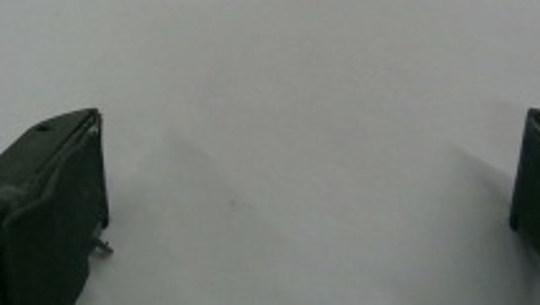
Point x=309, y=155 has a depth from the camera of 111 mm.
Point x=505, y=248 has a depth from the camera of 111 mm.
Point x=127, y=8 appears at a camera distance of 125 mm.
